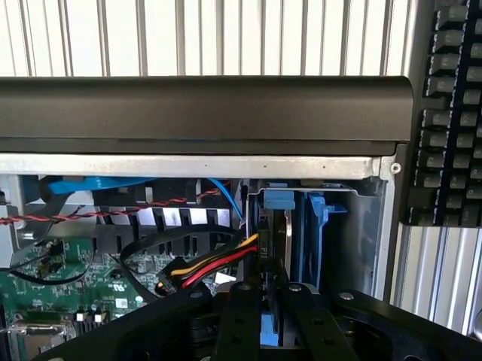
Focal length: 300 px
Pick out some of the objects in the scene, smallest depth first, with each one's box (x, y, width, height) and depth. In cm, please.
1. blue flat cable: [48, 177, 109, 18]; 15.8 cm
2. black keyboard: [403, 0, 79, 227]; 28.2 cm
3. green circuit board: [0, 238, 172, 123]; 33.1 cm

